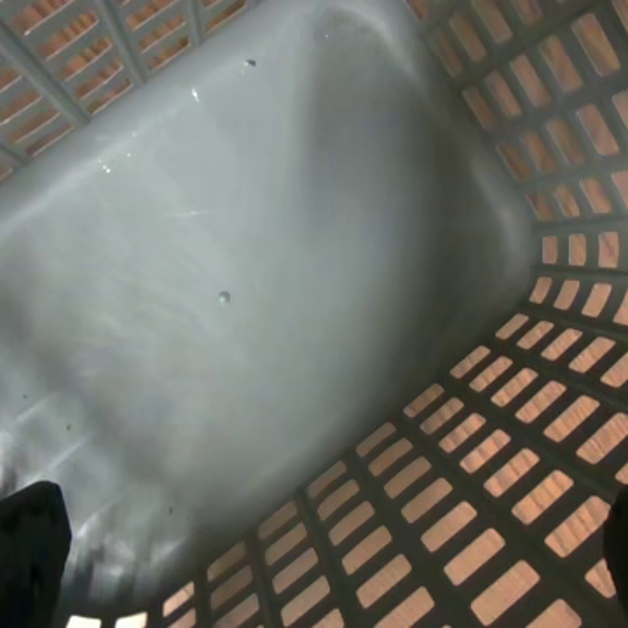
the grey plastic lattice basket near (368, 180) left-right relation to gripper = Right
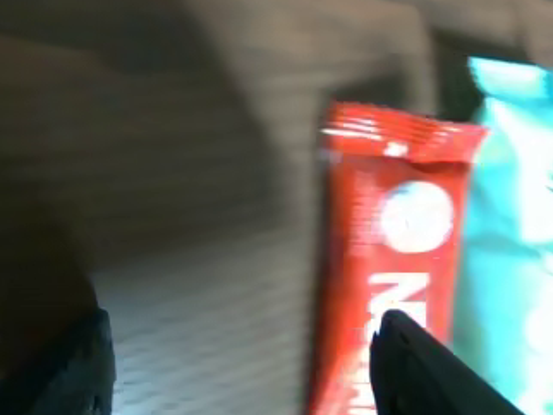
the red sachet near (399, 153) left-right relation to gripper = Right
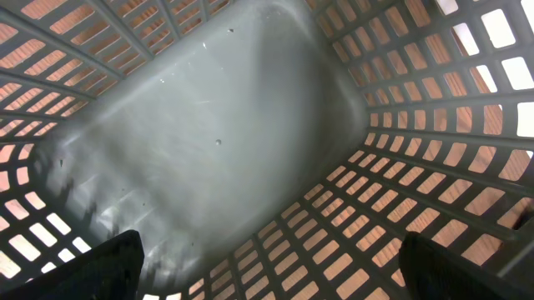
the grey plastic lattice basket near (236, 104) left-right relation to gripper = Left
